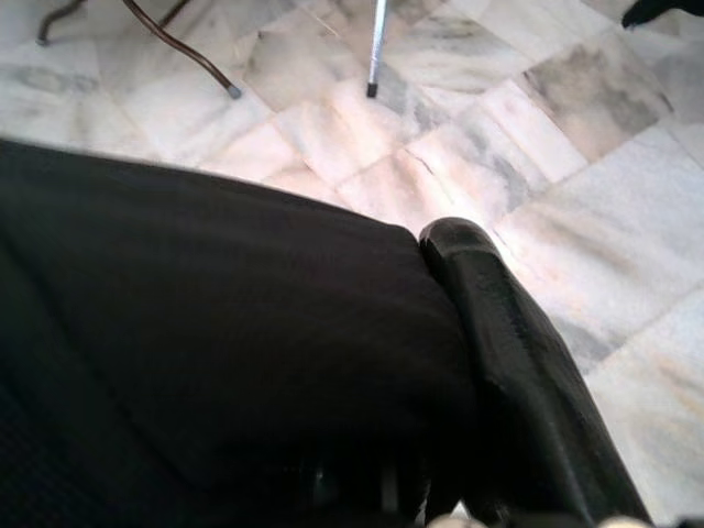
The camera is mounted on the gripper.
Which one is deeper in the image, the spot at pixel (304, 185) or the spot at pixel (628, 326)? the spot at pixel (304, 185)
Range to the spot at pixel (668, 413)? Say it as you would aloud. seventy-two centimetres
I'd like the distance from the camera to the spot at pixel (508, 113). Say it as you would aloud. one hundred three centimetres
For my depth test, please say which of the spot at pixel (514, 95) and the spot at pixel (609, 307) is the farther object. the spot at pixel (514, 95)
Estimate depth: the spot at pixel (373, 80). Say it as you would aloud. one hundred six centimetres
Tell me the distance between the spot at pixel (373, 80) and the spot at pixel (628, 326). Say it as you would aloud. seventy-five centimetres
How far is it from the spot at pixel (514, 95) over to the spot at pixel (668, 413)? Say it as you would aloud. seventy-four centimetres
